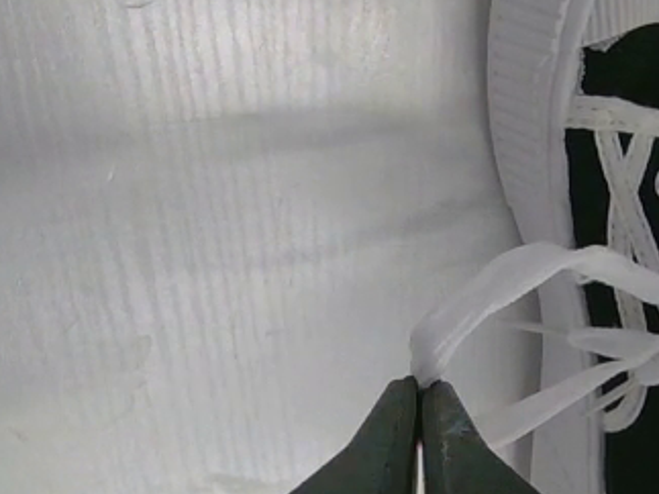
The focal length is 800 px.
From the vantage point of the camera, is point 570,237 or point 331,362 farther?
point 331,362

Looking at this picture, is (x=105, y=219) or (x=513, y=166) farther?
(x=513, y=166)

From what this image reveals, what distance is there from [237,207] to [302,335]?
0.142 ft

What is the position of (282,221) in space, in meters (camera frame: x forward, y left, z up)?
(0.214, 0.012, 0.006)

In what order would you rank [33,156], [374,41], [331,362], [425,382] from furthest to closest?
1. [331,362]
2. [374,41]
3. [33,156]
4. [425,382]

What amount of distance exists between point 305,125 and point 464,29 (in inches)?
2.00

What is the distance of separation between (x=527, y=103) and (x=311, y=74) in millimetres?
55

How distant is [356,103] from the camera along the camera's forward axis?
210 mm

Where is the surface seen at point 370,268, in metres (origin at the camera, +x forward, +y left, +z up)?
(0.229, -0.012, -0.006)

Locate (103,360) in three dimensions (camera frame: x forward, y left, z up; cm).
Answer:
(20.7, 5.6, -2.9)

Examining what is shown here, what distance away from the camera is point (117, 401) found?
21.2 cm

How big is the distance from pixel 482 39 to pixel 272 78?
6.0 centimetres

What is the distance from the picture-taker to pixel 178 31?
187 millimetres

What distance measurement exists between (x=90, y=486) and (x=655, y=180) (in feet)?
0.551

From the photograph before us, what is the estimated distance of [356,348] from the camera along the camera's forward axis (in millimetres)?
237

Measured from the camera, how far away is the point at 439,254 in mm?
237

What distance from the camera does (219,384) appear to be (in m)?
0.222

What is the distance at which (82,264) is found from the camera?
0.197m

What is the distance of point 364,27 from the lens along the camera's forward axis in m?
0.204

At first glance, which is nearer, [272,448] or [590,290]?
[590,290]

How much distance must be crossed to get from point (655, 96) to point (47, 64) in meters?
0.141

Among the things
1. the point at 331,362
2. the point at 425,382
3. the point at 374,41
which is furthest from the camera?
the point at 331,362

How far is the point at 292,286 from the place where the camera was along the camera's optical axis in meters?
0.221
